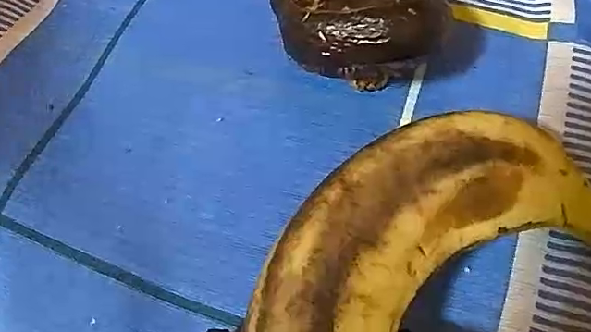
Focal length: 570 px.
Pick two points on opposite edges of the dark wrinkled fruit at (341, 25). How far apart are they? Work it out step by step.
Physical size ≈ 4.4 cm
Edge pixels: (279, 25), (449, 25)
Size in pixels = 449 - 279 = 170 px
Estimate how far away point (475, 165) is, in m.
0.121
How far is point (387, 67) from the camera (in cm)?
14.0
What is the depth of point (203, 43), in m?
0.168
